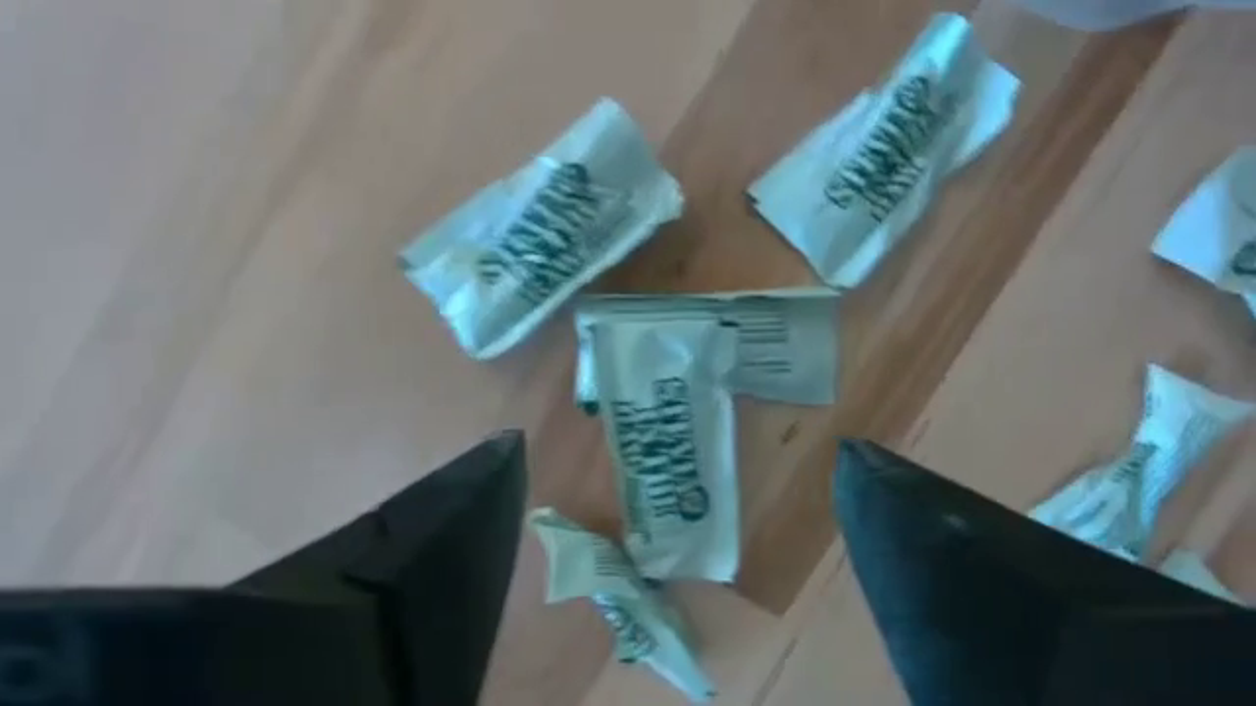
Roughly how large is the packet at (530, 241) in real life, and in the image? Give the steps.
Real size ≈ 5.9 cm
Opposite edges: (439, 310), (650, 153)
Apparent size = √((650 − 439)² + (310 − 153)²) = 263 px
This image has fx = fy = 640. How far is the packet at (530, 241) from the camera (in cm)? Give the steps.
Distance = focal length × real size / apparent size = 640 × 5.9 / 263 = 14.4 cm
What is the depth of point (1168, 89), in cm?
15.2
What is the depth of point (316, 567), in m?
0.06
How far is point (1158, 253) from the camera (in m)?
0.15
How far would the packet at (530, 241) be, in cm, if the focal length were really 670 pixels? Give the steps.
Distance = focal length × real size / apparent size = 670 × 5.9 / 263 = 15.0 cm
